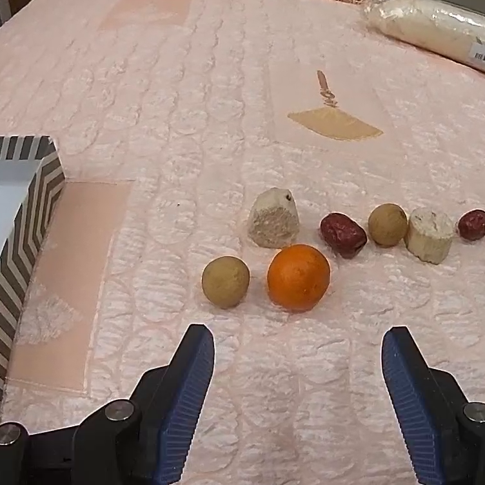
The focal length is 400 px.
> Is this statement false or true: the beige chunk @ (274, 226) is not to the left of the pale chunk @ (431, 235)?
false
> If a spotlight crossed the photo starting at the left edge, would it light the striped tray @ (8, 266) after or before lighting the centre?
before
> If the pale chunk @ (431, 235) were pushed a little toward the left edge of the frame, would it get farther from the centre?
no
> Should a rope on the striped tray @ (8, 266) be pulled leftwards to centre it in the frame?
no
